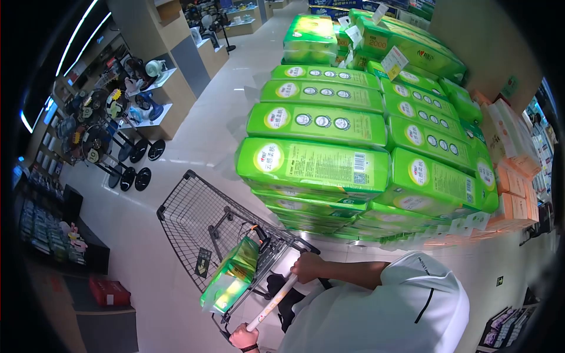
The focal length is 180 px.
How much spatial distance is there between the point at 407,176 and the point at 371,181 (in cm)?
8.7

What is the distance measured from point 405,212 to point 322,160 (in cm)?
31.7

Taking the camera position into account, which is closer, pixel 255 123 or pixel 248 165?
pixel 248 165

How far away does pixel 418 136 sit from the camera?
356 mm

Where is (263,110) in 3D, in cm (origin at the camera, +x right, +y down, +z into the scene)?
(-6.4, -18.2, 41.6)

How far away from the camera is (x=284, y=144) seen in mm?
375

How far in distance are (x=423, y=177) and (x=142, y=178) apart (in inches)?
103.49

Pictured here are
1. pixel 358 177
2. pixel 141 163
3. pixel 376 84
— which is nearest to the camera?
pixel 358 177

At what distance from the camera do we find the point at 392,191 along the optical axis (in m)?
0.368

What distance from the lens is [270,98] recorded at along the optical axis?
1.406ft

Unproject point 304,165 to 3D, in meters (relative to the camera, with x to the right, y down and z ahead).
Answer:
(0.031, -0.037, 0.360)

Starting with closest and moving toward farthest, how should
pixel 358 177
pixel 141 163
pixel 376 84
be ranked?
1. pixel 358 177
2. pixel 376 84
3. pixel 141 163

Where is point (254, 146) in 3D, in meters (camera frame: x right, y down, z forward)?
(-0.075, -0.083, 0.382)

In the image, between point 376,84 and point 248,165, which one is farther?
point 376,84

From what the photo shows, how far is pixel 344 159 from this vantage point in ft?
1.165

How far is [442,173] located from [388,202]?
6.45 inches

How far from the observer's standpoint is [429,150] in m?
0.339

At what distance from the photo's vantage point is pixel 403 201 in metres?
0.396

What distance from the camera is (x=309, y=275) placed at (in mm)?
525

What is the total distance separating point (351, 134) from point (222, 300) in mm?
672

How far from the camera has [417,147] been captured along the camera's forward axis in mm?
345

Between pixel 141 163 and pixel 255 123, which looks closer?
pixel 255 123

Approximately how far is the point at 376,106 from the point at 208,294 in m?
0.779
